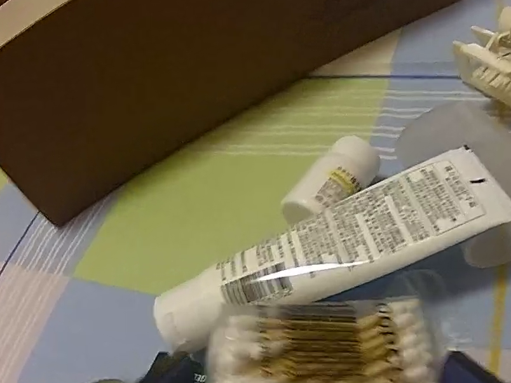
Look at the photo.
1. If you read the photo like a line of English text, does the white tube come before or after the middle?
after
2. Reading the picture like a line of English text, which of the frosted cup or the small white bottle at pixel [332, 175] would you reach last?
the frosted cup
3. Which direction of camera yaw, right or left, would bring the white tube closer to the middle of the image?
right
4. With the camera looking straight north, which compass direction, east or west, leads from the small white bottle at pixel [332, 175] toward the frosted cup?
east
